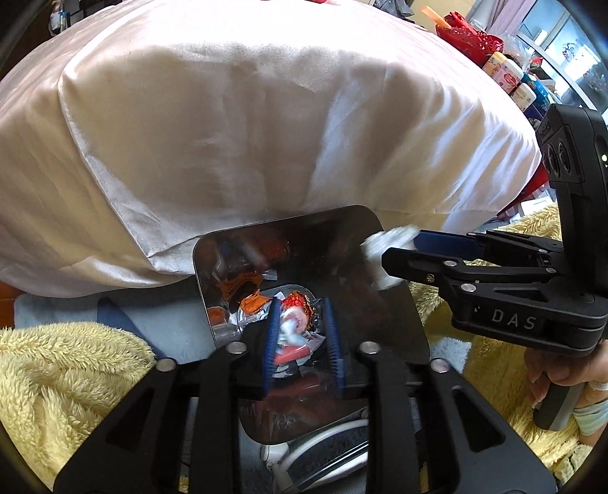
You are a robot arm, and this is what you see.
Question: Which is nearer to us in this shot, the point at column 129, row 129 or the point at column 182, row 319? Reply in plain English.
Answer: Between the point at column 182, row 319 and the point at column 129, row 129, the nearer to the camera turns out to be the point at column 129, row 129.

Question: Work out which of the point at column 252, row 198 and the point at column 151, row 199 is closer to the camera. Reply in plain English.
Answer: Between the point at column 151, row 199 and the point at column 252, row 198, the nearer to the camera turns out to be the point at column 151, row 199.

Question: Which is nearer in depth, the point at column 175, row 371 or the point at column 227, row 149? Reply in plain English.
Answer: Between the point at column 175, row 371 and the point at column 227, row 149, the one closer to the camera is the point at column 175, row 371.

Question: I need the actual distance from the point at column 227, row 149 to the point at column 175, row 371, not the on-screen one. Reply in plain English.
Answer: A straight line from the point at column 227, row 149 to the point at column 175, row 371 would be 12.8cm long.

